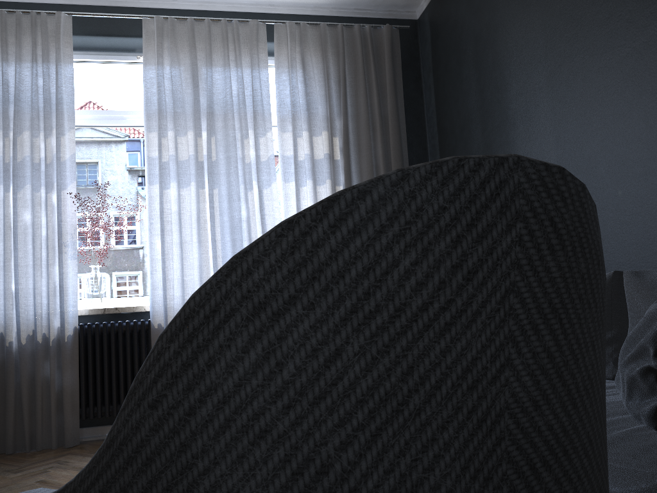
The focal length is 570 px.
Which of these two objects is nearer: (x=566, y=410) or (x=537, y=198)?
(x=537, y=198)

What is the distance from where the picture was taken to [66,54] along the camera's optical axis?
12.2 feet

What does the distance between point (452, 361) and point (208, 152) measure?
142 inches

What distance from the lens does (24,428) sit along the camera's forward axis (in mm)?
3393

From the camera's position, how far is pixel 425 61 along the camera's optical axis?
434 centimetres

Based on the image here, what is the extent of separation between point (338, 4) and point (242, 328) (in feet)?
14.3

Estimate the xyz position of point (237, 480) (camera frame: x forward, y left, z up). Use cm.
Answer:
(36, 6, -14)

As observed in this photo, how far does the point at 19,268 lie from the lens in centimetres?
349

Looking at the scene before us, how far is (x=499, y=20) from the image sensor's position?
3.25 meters

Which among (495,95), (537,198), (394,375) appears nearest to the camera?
(394,375)

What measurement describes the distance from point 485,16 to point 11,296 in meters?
3.33

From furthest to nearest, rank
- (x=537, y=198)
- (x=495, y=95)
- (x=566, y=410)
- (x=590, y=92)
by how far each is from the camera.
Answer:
(x=495, y=95) > (x=590, y=92) > (x=566, y=410) > (x=537, y=198)

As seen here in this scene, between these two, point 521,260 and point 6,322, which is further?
point 6,322

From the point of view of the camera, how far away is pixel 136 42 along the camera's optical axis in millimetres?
4071

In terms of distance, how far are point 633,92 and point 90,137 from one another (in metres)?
3.44

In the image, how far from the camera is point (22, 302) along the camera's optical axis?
347 cm

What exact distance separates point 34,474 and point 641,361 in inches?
111

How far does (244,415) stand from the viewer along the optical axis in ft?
1.18

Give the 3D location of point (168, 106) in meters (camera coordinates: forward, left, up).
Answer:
(3.83, 1.08, 1.00)

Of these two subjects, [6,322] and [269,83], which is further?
[269,83]

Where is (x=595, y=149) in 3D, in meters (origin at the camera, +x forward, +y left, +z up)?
(2.50, -1.18, 0.47)

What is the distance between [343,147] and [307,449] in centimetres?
374

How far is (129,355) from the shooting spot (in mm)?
3617
